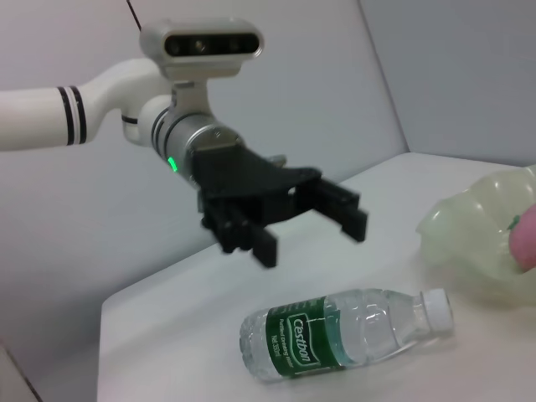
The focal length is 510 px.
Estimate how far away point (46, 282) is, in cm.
82.4
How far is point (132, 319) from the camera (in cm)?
71.3
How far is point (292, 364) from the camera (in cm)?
42.7
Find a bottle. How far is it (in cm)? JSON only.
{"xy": [343, 331], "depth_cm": 41.4}
